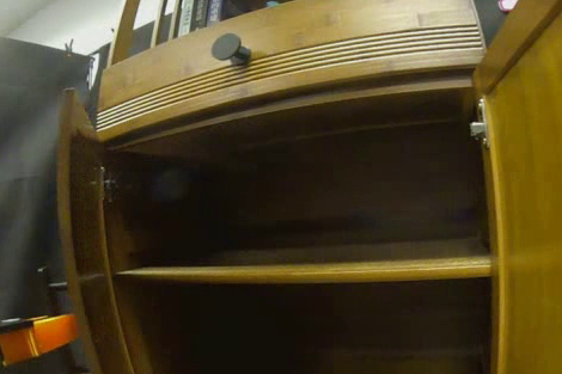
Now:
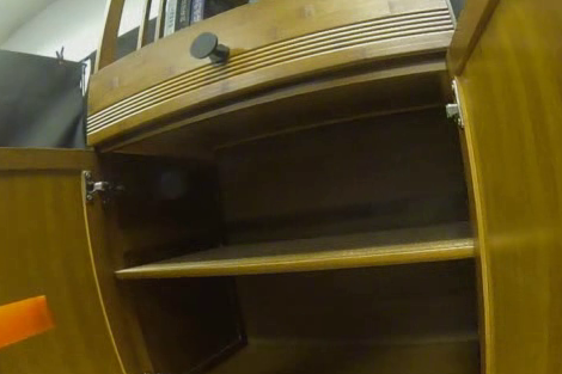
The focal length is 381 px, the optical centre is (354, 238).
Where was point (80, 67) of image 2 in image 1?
[88, 61]
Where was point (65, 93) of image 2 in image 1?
[69, 86]
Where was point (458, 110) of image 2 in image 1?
[484, 129]
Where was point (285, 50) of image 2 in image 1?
[307, 57]
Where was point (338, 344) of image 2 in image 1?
[339, 354]
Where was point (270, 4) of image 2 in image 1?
[294, 9]
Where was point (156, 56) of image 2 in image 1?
[171, 55]
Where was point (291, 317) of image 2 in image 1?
[291, 325]
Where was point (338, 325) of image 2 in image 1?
[340, 335]
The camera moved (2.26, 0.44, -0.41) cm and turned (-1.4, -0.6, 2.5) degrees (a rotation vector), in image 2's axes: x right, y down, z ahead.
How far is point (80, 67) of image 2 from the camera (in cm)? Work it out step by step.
Same point in image 1: (88, 61)
Lens distortion: too large to triangulate
Depth ≈ 111.4 cm
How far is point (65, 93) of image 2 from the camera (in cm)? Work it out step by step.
Same point in image 1: (69, 86)
Lens distortion: too large to triangulate
Depth ≈ 111.3 cm
